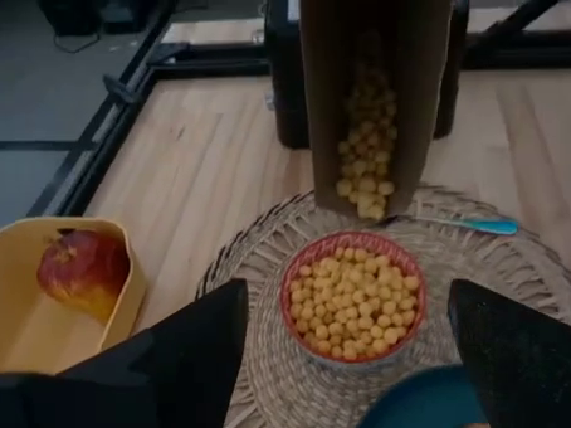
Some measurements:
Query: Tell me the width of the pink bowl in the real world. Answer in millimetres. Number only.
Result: 118
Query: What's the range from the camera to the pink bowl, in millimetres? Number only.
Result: 369
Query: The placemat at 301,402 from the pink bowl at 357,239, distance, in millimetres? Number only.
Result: 148
